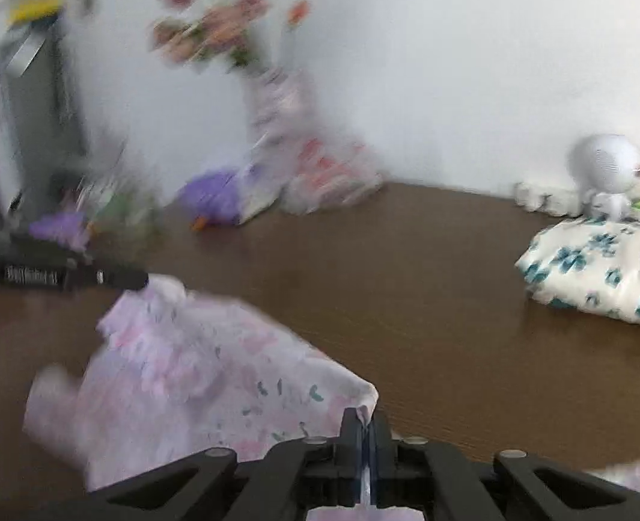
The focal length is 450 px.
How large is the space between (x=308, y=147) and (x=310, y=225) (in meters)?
0.249

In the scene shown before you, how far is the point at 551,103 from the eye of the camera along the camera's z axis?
57.3 centimetres

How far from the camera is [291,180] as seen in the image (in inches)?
30.14

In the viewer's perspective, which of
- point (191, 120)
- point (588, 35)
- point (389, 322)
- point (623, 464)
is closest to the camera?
point (623, 464)

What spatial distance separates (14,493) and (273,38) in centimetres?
92.7

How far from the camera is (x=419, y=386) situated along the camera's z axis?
0.318m

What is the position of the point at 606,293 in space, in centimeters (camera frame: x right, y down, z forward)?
(24.1, 2.2, 32.4)

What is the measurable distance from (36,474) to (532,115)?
0.752 m

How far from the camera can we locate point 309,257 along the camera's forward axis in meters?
0.568

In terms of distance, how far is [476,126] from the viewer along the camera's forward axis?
2.253 feet

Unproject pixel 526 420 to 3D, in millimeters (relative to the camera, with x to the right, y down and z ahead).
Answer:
(138, 106, 264)

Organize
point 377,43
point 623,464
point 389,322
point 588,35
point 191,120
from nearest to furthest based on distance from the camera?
point 623,464, point 389,322, point 588,35, point 377,43, point 191,120

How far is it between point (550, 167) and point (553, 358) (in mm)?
409

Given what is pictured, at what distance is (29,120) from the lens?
242.3cm

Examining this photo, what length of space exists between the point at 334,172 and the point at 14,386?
576 millimetres

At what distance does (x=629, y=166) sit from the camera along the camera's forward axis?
46.4 cm

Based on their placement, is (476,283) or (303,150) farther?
(303,150)

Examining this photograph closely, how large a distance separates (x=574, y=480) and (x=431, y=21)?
0.755 m

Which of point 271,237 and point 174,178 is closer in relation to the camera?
point 271,237

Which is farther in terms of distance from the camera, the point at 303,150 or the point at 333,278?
the point at 303,150

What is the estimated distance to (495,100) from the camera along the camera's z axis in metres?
0.642

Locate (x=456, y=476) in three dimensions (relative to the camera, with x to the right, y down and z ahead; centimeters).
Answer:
(2.4, 3.9, 7.1)

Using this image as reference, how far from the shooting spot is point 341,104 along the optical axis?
871 millimetres
